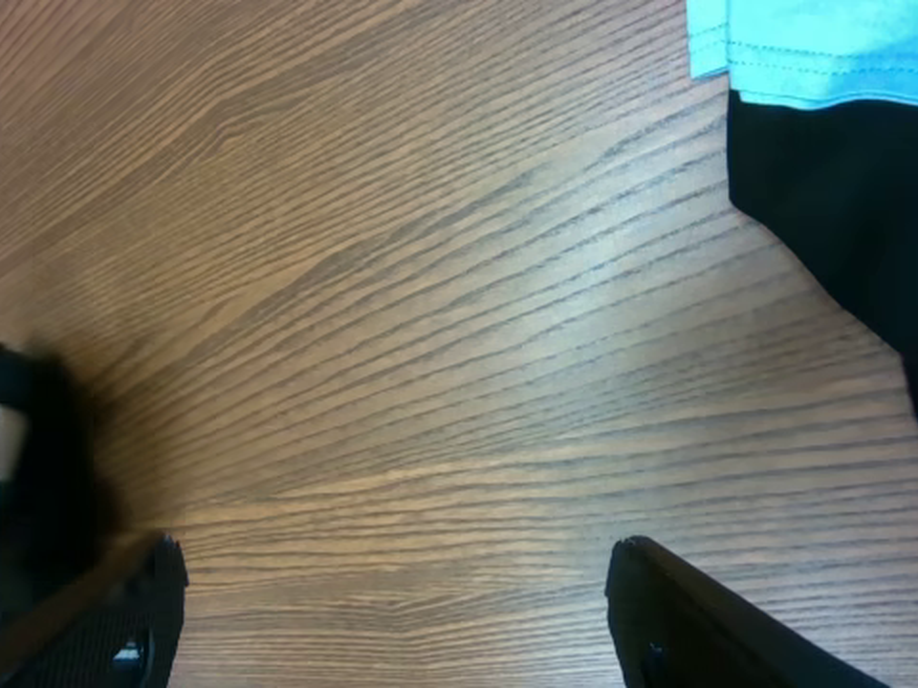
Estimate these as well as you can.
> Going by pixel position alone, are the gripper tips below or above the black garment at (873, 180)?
Below.
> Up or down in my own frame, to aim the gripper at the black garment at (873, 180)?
Up.
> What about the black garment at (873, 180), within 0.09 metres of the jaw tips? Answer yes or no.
No.
